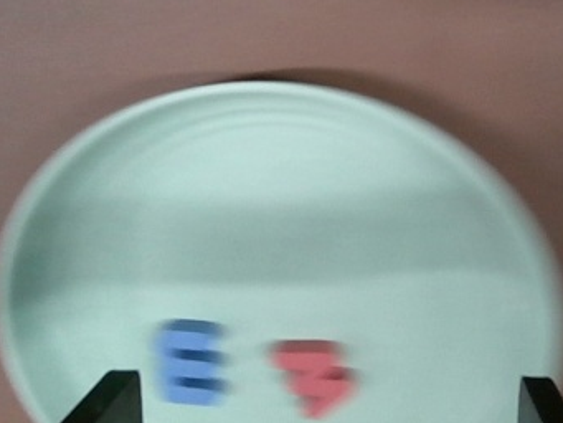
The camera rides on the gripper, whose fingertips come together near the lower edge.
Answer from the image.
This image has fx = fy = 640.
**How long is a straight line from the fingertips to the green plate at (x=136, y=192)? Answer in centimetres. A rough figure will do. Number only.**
11

